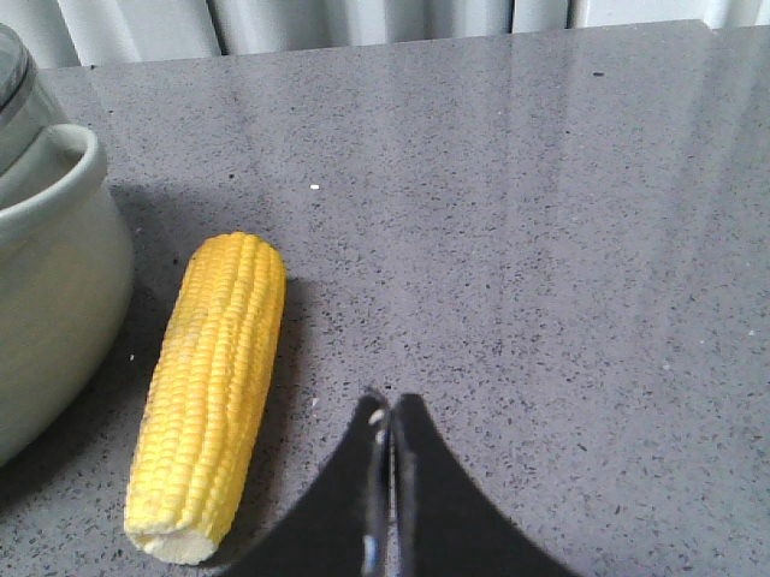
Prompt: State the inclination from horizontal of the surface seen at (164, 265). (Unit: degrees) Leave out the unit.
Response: 0

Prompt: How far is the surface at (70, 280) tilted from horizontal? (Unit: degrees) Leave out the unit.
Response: 89

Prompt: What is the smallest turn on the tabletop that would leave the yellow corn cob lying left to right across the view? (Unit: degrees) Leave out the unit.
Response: 89

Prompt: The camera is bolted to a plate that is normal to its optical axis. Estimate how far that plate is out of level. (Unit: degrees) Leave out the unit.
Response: 47

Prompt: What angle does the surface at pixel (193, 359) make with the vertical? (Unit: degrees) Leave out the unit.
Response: 85

